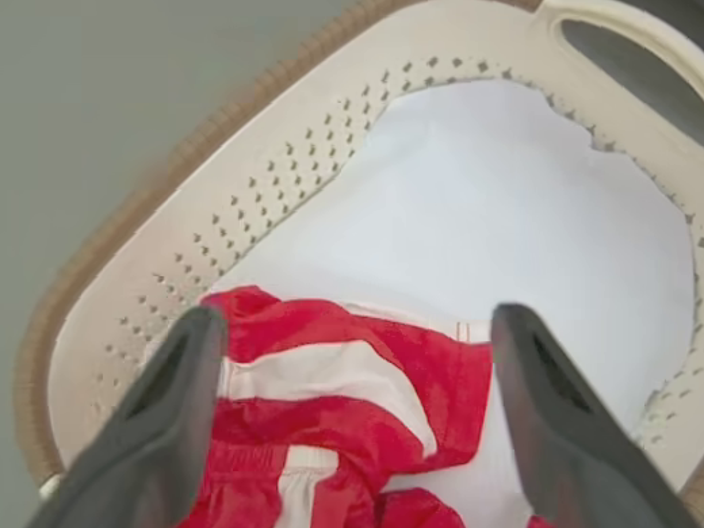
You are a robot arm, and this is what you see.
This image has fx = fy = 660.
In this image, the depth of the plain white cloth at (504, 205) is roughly 36.3 cm.
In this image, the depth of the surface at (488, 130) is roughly 36.4 cm.
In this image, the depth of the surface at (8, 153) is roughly 43.4 cm.
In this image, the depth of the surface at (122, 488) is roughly 7.3 cm.
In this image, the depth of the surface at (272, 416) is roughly 29.7 cm.
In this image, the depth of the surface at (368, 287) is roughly 35.5 cm.
